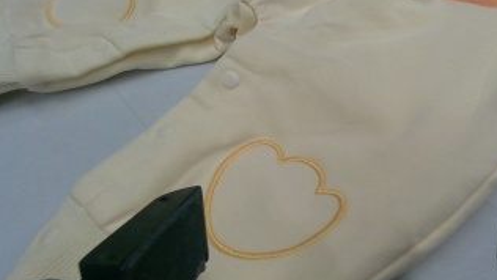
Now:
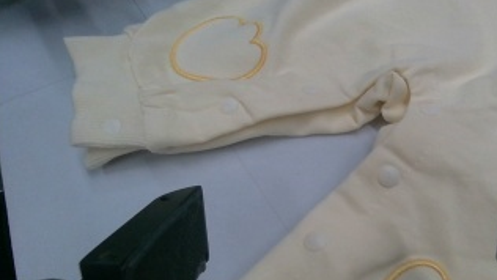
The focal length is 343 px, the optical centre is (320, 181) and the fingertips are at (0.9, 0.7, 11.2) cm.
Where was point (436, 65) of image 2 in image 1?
out of view
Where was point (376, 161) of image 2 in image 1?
[220, 69]
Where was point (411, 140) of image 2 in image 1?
[248, 49]
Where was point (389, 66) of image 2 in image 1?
out of view
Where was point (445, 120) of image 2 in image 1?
[283, 35]
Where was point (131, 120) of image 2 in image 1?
[2, 61]
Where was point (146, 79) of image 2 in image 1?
[19, 29]
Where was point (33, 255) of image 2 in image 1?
out of view
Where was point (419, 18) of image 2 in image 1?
out of view
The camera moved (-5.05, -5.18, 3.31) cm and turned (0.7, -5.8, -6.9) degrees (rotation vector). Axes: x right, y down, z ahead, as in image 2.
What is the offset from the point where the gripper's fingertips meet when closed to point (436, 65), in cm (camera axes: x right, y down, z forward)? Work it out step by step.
Same point in image 1: out of view, so can't triangulate
Depth by eye ~ 18.6 cm
Right of the camera = (x - centre x) * depth / focal length = (436 - 320) * 18.6 / 343 = 6.3 cm
Down from the camera = (y - centre y) * depth / focal length = (65 - 181) * 18.6 / 343 = -6.3 cm
From the fingertips = (right, down, depth) - fingertips = (6.3, -6.3, 18.6) - (0.9, 0.7, 11.2) = (5.4, -7.0, 7.4) cm
Between the fingers? no
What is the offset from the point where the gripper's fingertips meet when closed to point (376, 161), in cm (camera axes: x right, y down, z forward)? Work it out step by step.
Same point in image 1: (220, 69)
Lens distortion: small
Without the rotation = (220, 69) rotated by (-0.7, 5.8, 6.9) degrees = (270, 67)
Shift in x = 270 - 376 = -106 px
Pixels from centre = 270 - 320 = -50 px
Depth = (focal length * move right - pixels from centre * move ahead) / shift = (343 * (-5.05) - (-50) * 3.31) / (-106) = (-1732.15 - (-165.5)) / (-106) = -1566.65 / (-106) = 14.8 cm
Right of the camera = (x - centre x) * depth / focal length = (376 - 320) * 14.8 / 343 = 2.4 cm
Down from the camera = (y - centre y) * depth / focal length = (161 - 181) * 14.8 / 343 = -0.9 cm
From the fingertips = (right, down, depth) - fingertips = (2.4, -0.9, 14.8) - (0.9, 0.7, 11.2) = (1.5, -1.6, 3.6) cm
Between the fingers? no
